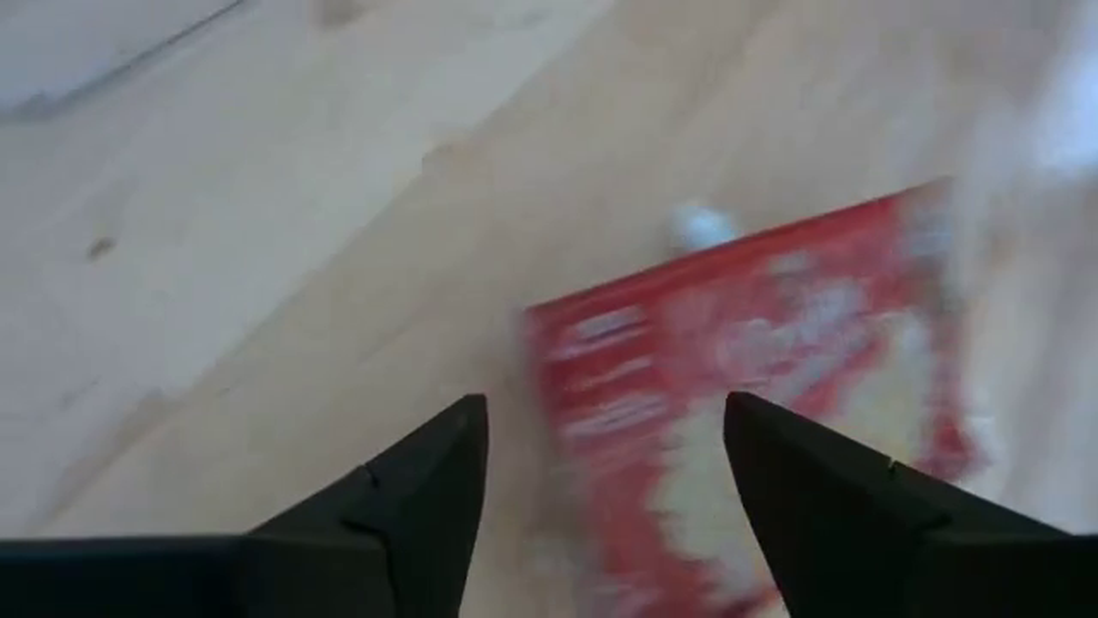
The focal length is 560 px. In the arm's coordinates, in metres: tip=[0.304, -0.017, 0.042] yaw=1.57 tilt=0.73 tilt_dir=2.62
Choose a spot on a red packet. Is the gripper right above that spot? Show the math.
Red packet: pixel (687, 357)
Where the gripper would land: (518, 428)
Offset right in the image: about 0.038 m
Offset up in the image: about 0.017 m
Image right, in the arm's axes = (cos(yaw), sin(yaw)) = (cos(1.57), sin(1.57)) = (0.001, 1.000)
Image up, in the arm's axes = (-sin(yaw), cos(yaw)) = (-1.000, 0.001)
Move = offset right * image right + offset up * image up = 0.038 * (0.001, 1.000) + 0.017 * (-1.000, 0.001) = (-0.017, 0.038) m
Goal = tip + move = (0.304, -0.017) + (-0.017, 0.038) = (0.287, 0.021) m
Length of the move = sqrt((-0.017)^2 + 0.038^2) = 0.042 m
Lined up (within 0.02 m)? 0.042 >= 0.02, so no
